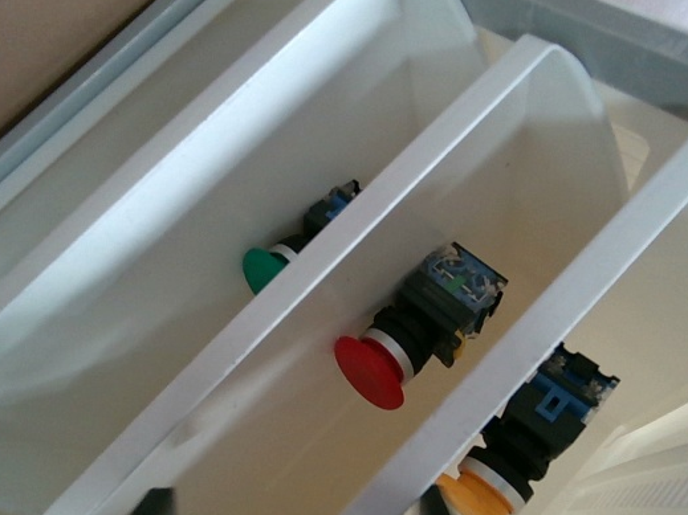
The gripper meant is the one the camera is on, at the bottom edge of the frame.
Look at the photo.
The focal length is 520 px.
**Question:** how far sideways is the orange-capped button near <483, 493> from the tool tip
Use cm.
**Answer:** right by 7.4 centimeters

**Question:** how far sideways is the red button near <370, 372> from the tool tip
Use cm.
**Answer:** right by 2.9 centimeters

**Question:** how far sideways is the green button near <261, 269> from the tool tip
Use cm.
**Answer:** left by 2.4 centimeters

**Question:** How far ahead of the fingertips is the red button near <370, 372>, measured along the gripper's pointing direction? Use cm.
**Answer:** 7.7 centimeters

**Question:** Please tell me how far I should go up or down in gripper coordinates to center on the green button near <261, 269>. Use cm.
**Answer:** up by 7.5 centimeters

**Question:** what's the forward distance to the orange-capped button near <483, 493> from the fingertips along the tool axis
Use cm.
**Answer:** 4.6 centimeters

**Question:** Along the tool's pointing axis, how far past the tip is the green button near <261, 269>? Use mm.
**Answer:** 105 millimeters

